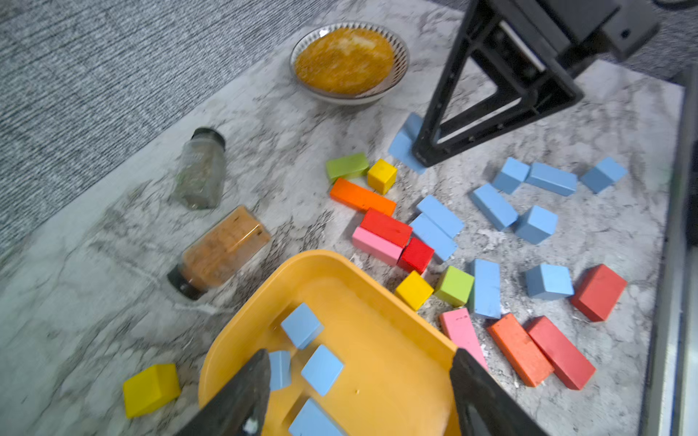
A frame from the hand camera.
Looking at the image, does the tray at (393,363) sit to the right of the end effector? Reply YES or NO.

YES.

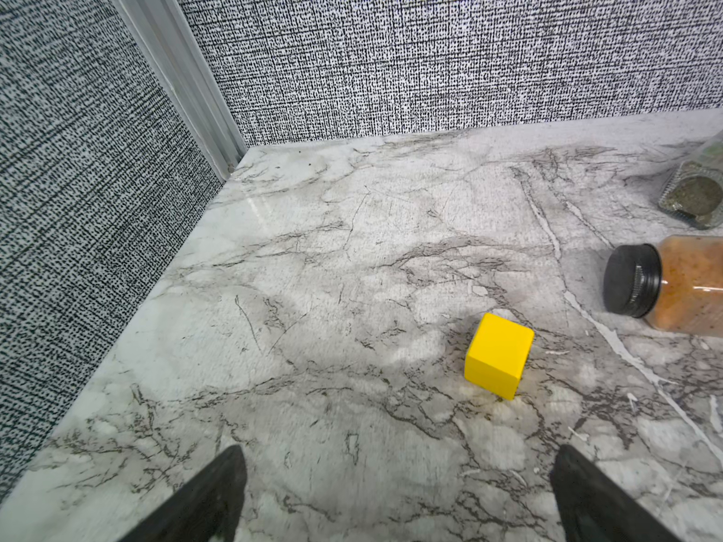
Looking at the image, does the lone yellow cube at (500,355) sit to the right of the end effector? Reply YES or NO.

YES.

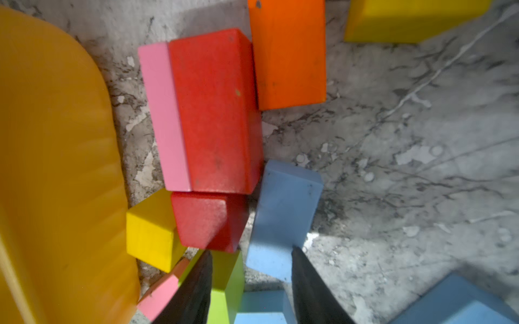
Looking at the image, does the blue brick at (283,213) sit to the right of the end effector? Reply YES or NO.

YES.

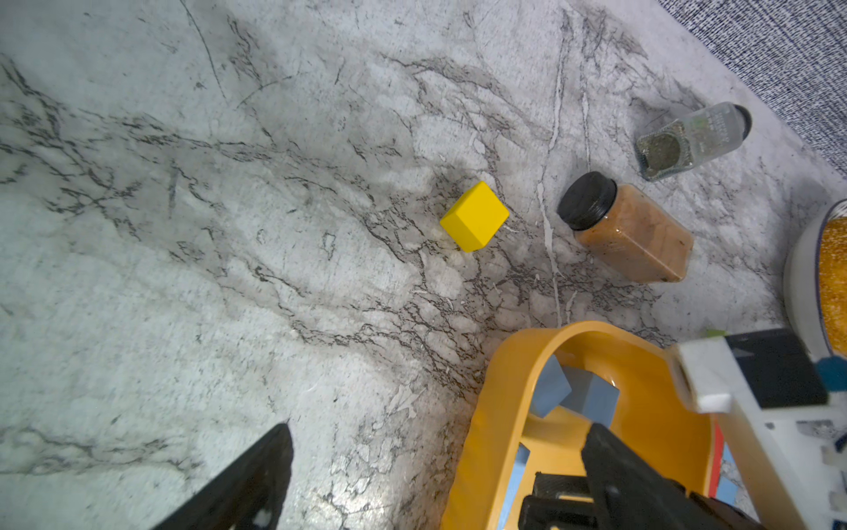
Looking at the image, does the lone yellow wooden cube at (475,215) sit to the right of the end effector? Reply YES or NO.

YES.

